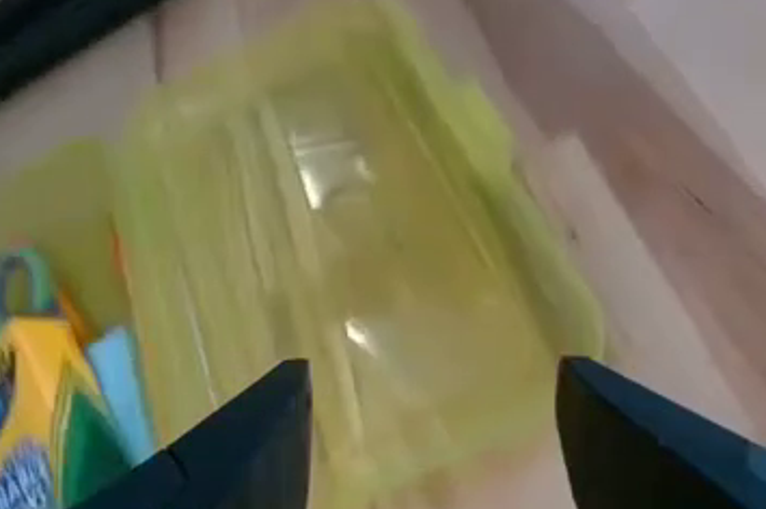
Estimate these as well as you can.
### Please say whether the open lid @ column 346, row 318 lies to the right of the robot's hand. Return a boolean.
False

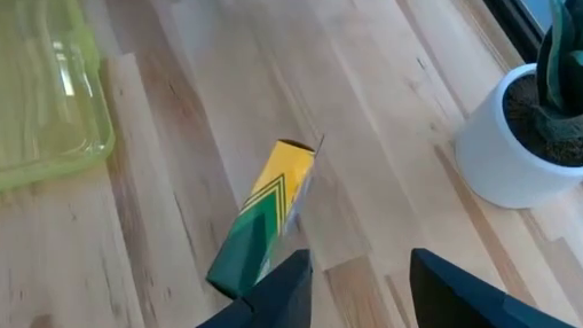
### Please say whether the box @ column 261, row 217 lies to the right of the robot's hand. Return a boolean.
False

